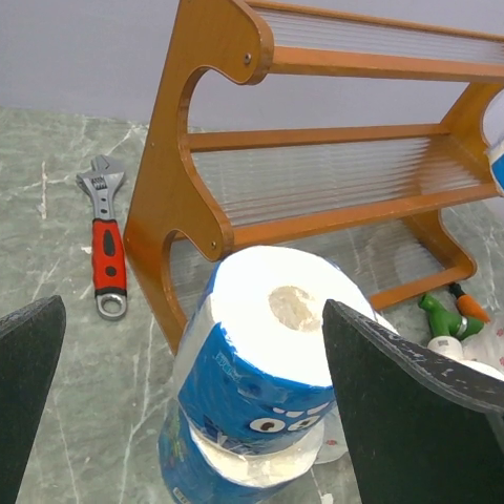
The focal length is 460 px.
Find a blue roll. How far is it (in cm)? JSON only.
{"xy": [252, 378], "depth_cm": 24.3}
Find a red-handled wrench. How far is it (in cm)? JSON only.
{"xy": [101, 181], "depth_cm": 58.2}
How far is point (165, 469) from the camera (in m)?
0.374
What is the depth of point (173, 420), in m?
0.356
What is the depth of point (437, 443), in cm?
7.8
